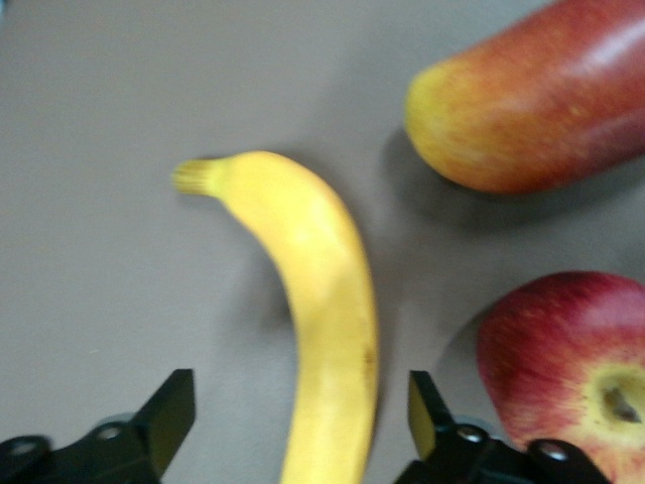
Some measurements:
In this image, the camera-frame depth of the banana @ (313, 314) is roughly 16 centimeters.
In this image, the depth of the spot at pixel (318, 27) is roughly 19 centimeters.
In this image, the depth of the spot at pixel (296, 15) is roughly 19 centimeters.
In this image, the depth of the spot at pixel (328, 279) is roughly 16 centimeters.
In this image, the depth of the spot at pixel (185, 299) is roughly 21 centimeters.
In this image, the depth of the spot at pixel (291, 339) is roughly 20 centimeters.
